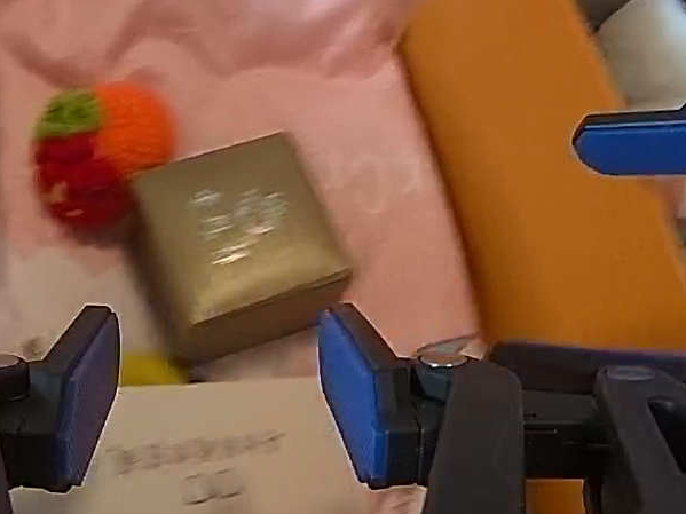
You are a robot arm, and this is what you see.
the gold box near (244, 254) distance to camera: 26.0 cm
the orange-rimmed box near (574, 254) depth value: 25.5 cm
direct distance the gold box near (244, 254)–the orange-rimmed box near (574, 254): 10.5 cm
